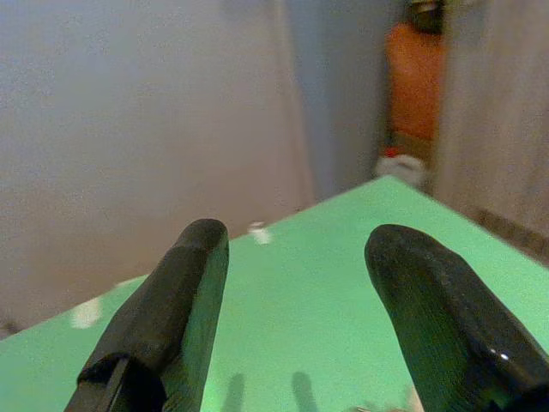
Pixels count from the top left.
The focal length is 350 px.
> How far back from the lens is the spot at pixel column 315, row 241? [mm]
Approx. 466 millimetres
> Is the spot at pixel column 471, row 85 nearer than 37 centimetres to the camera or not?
No
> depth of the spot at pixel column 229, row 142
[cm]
Approx. 92.2 centimetres
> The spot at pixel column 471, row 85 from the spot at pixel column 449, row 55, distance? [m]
Approx. 0.086 metres
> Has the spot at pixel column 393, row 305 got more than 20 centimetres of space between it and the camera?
No
